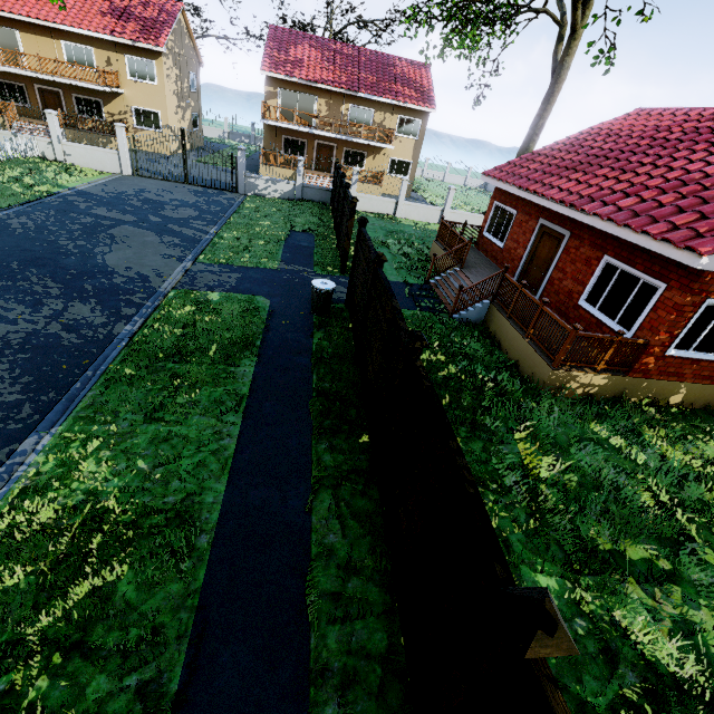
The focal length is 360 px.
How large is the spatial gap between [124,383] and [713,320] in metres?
12.3

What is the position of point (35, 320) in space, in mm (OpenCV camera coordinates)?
(-7096, -799, 7871)

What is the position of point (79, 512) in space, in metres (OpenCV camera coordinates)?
(-3.58, 2.01, 4.61)

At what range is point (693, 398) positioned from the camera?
360 inches

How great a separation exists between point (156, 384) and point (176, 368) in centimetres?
49

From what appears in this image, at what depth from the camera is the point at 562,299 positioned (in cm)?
1075

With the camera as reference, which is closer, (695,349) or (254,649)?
(254,649)

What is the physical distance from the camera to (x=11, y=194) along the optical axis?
1386 centimetres

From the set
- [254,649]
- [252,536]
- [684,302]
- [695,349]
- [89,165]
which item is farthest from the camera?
[89,165]

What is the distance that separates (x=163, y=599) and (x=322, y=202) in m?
22.3

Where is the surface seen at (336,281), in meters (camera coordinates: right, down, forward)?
(-0.71, -2.61, 12.35)

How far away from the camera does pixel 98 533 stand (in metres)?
4.42

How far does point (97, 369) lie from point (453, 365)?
768 centimetres

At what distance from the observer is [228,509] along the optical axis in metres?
4.95

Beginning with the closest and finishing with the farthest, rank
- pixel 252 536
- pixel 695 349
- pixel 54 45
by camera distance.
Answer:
pixel 252 536 → pixel 695 349 → pixel 54 45

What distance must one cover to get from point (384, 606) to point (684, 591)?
14.3 feet

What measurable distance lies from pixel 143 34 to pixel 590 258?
32.6 meters

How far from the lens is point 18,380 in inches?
251

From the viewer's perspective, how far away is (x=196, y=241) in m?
13.7

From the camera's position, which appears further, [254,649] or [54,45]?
[54,45]

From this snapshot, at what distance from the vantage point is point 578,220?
10.4 m

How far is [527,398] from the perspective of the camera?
8.32 metres

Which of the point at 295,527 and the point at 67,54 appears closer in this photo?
the point at 295,527
